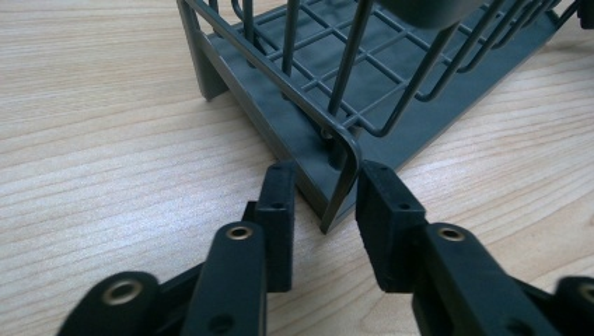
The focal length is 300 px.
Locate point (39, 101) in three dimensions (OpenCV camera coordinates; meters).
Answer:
(-0.125, -0.032, 0.147)

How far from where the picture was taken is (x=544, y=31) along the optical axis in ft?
0.661

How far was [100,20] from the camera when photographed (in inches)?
7.09

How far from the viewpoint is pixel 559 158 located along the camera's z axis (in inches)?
6.47

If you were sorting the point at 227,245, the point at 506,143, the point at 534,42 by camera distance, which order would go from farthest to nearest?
1. the point at 534,42
2. the point at 506,143
3. the point at 227,245

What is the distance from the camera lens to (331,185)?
3.93 inches

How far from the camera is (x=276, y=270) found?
0.075 meters

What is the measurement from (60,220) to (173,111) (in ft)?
0.221

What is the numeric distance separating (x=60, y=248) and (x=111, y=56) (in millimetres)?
106

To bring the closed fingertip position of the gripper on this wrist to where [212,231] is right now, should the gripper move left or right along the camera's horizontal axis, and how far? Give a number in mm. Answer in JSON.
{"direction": "left", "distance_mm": 45}

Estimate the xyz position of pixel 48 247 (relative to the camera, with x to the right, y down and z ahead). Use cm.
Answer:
(-9.4, 3.0, 11.4)

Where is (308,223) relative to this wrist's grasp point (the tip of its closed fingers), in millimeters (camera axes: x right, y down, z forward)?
(-5, 18, 20)

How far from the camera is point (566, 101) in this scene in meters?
0.189

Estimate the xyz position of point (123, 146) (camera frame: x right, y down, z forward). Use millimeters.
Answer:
(-79, -10, 139)

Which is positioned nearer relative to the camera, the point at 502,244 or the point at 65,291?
the point at 65,291

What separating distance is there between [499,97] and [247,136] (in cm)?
15.5

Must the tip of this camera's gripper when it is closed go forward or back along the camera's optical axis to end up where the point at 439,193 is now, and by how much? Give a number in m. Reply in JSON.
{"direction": "forward", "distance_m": 0.033}

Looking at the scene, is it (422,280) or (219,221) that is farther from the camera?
(219,221)

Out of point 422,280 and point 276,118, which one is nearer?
point 422,280

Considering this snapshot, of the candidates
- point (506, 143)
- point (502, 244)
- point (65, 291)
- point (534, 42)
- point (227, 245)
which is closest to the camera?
point (227, 245)

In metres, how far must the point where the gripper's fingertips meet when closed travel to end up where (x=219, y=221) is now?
0.048

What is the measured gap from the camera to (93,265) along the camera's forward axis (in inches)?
4.46

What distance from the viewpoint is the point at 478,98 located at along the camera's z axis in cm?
16.1

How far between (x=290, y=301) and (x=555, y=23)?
9.94 inches

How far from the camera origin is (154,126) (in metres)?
0.147

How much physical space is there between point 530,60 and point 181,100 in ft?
0.751

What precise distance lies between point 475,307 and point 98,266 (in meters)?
0.123
